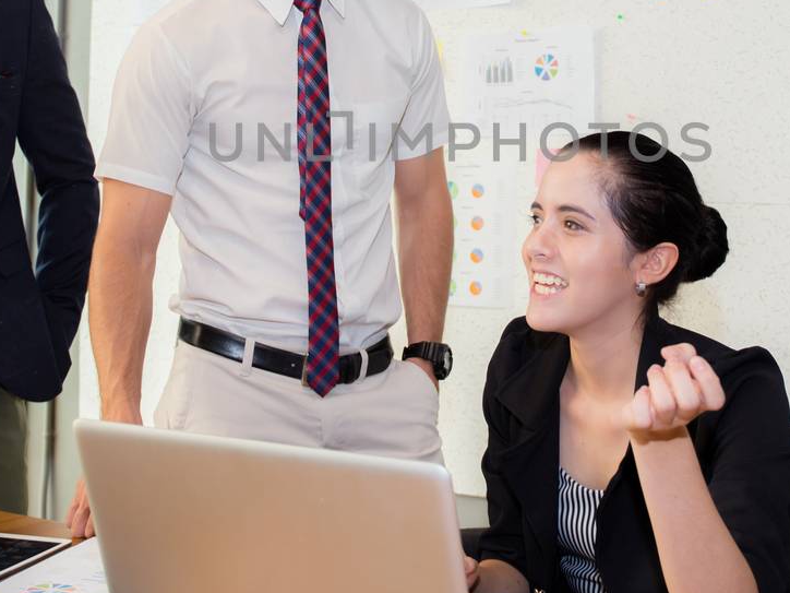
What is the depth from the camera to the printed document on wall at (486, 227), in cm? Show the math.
Edges: (491, 162), (491, 309)
Real size across the view ≈ 33.6 cm
Size in the image = 309 - 162 = 147 px
Focal length ≈ 1300 px
Depth = focal length · real size / size in the image = 1300 · 33.6 / 147 = 297.1 cm
